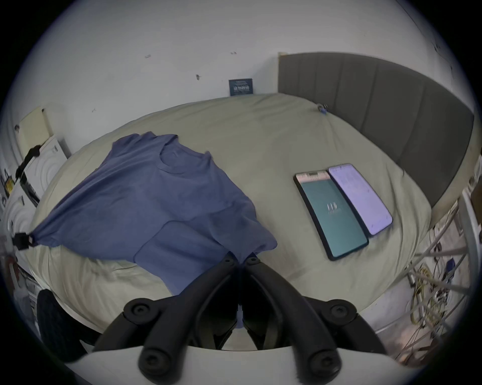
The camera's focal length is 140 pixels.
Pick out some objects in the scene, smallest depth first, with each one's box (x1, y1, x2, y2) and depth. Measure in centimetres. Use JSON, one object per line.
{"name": "smartphone with teal screen", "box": [293, 170, 368, 261], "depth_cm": 16.6}
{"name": "small blue object", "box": [229, 79, 253, 96], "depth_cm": 88.4}

